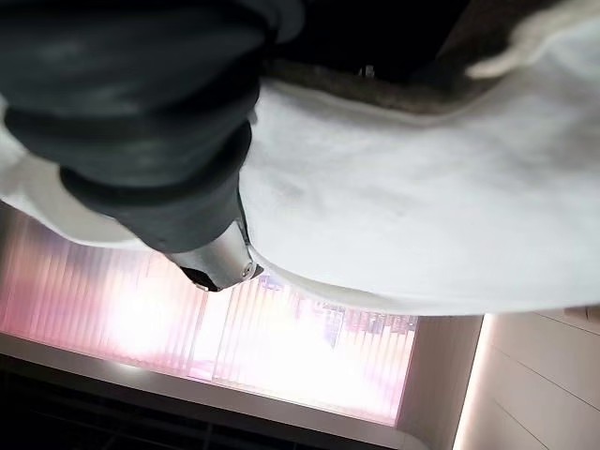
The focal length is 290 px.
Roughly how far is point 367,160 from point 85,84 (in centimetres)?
6.2

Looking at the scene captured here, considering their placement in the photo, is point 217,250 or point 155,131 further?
point 217,250

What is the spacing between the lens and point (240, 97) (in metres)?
0.071

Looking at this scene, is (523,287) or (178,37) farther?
(523,287)

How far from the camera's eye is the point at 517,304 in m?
0.111

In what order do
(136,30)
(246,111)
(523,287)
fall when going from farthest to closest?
1. (523,287)
2. (246,111)
3. (136,30)

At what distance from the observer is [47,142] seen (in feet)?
0.218

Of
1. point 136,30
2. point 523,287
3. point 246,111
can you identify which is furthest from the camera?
point 523,287

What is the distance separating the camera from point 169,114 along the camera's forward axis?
64mm

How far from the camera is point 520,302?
0.359 feet

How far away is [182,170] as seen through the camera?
7.6cm

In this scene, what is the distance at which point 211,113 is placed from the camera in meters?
0.068

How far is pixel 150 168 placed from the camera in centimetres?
7.2

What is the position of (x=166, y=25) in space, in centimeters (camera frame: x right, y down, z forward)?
(-2.1, -3.8, 5.3)

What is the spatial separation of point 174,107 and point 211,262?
6.8cm

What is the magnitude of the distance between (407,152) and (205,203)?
56 mm

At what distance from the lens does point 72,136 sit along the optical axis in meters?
0.065

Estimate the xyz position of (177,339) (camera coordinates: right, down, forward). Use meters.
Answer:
(-0.658, 0.612, 1.804)

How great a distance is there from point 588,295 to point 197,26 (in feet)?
0.578

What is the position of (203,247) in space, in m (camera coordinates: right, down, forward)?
(-0.031, 0.003, 0.110)
